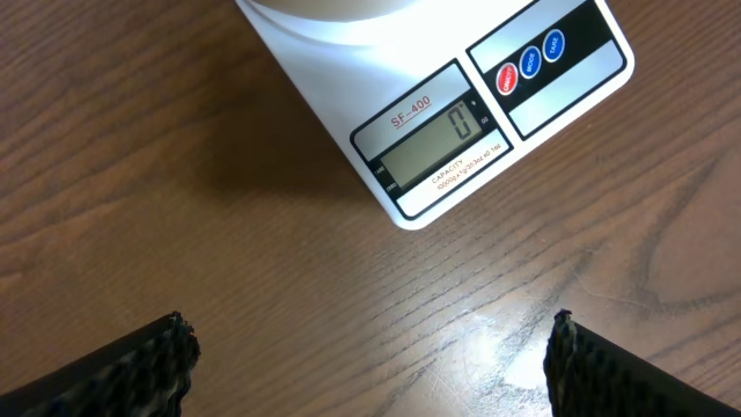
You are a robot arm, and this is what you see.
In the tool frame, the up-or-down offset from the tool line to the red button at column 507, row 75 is 0.049m up.
